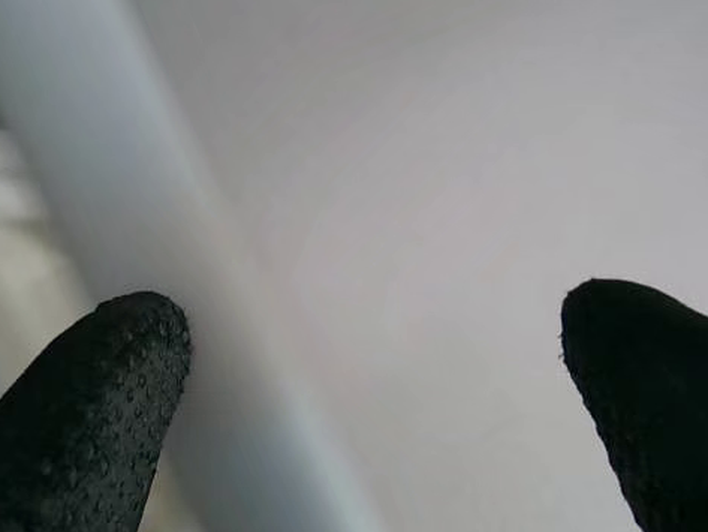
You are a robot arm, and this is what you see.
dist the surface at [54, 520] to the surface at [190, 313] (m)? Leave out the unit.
0.043

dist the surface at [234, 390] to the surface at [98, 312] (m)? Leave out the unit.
0.026

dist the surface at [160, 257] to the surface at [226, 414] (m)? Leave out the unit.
0.028

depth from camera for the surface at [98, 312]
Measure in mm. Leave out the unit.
82

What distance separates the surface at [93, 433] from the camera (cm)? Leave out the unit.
6.5

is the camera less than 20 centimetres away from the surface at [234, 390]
Yes

